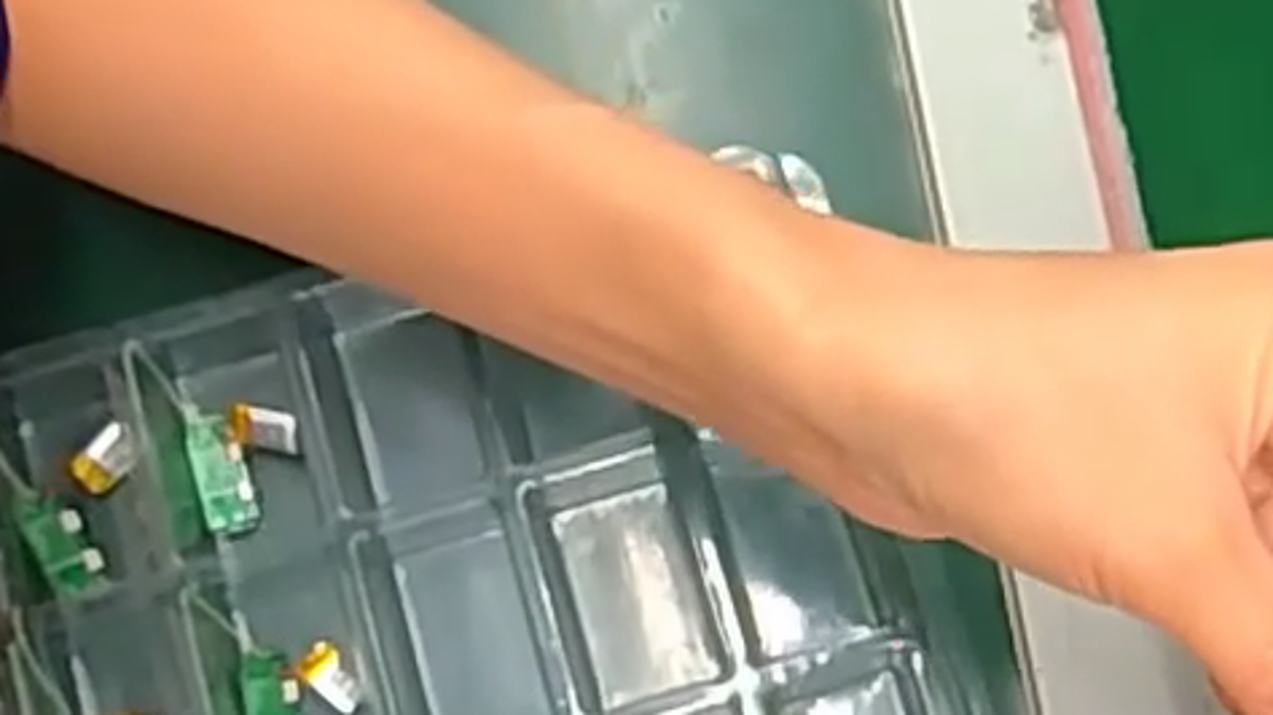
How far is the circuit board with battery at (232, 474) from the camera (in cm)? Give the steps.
Opposite edges: (239, 403), (239, 539)
Actual span ≈ 3.1 cm
Span in the image = 539 - 403 = 136 px
Focal length ≈ 1690 px
Distance = focal length · actual span / span in the image = 1690 · 3.1 / 136 = 38.5 cm
